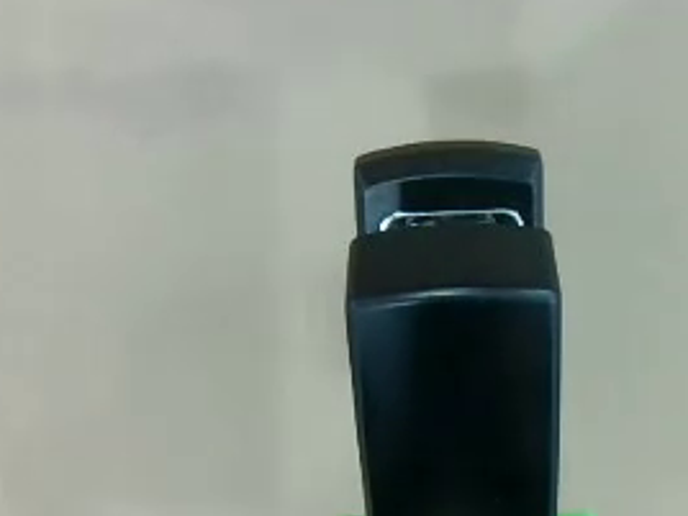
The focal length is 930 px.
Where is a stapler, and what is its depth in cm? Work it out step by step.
Location: (455, 450)
Edges: (360, 464), (557, 461)
Apparent size = sqrt((557 - 360)^2 + (464 - 461)^2) = 197 px
Physical size ≈ 2.5 cm
Distance = focal length * physical size / apparent size = 930 * 2.5 / 197 = 11.8 cm
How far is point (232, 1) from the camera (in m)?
0.198
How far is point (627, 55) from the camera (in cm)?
20.7
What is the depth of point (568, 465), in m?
0.250
